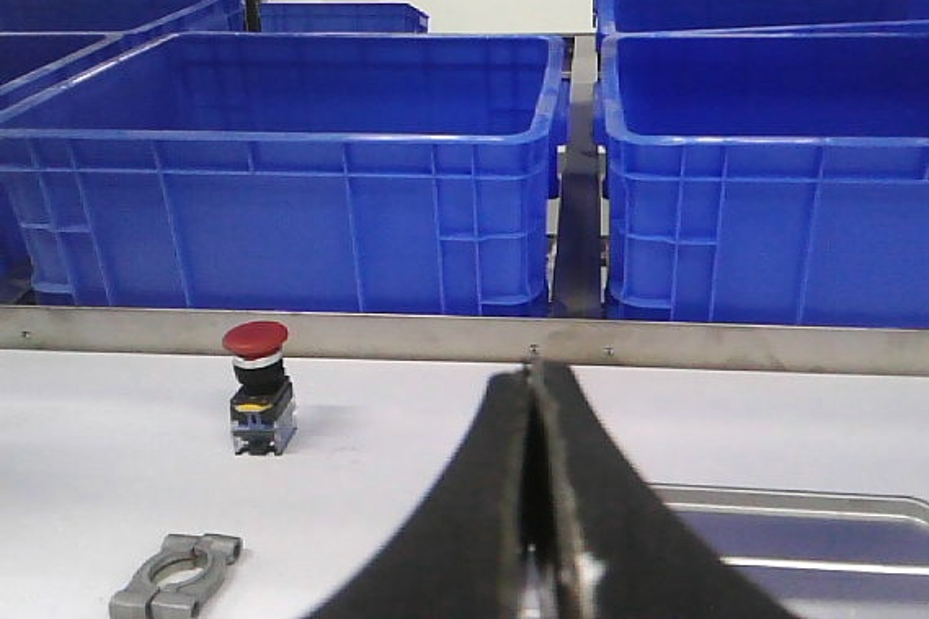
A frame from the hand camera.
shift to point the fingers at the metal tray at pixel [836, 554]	right 15.5 cm, down 23.4 cm
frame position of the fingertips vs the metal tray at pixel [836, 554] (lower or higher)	higher
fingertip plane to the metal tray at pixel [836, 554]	22.3 cm
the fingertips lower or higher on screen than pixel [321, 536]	higher
